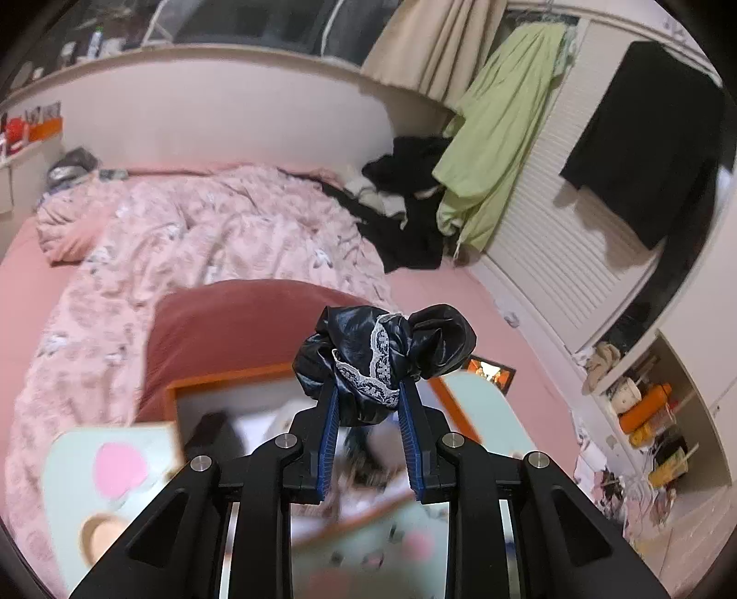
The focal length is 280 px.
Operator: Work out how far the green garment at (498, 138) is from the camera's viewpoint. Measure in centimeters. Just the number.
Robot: 76.2
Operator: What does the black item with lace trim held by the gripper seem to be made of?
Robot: Shiny, satin-like fabric
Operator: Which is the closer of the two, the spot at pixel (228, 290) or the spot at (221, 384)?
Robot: spot at (221, 384)
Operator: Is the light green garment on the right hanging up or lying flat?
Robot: Hanging up
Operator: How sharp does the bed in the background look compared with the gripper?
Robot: The bed looks soft and blurry, while the gripper is sharper.
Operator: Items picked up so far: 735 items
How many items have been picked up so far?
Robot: So far, 735 items have been picked up.
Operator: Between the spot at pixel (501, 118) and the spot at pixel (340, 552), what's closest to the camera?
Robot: spot at pixel (340, 552)
